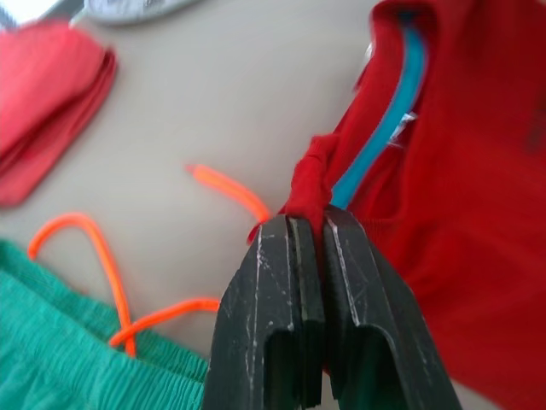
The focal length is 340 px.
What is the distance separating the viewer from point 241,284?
6.5 centimetres

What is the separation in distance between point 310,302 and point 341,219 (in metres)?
0.023

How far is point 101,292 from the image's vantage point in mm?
210

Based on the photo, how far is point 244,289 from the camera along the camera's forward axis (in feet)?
0.207

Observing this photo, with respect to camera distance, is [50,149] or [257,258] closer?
[257,258]

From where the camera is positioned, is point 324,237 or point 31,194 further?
point 31,194

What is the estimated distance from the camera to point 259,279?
0.205 ft

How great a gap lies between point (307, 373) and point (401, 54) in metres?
0.132

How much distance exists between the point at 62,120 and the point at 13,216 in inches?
3.73

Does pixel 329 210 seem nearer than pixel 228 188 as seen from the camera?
Yes

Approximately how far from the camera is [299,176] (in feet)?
0.300

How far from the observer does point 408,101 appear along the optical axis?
0.440ft

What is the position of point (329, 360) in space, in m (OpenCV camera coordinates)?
(0.011, 0.030, 0.064)

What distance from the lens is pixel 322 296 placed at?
67mm

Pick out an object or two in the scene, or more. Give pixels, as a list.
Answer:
- orange drawstring (108, 260)

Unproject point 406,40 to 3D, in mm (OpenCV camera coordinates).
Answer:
(58, -69, 143)

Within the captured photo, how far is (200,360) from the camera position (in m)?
0.167

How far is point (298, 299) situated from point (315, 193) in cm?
3.1
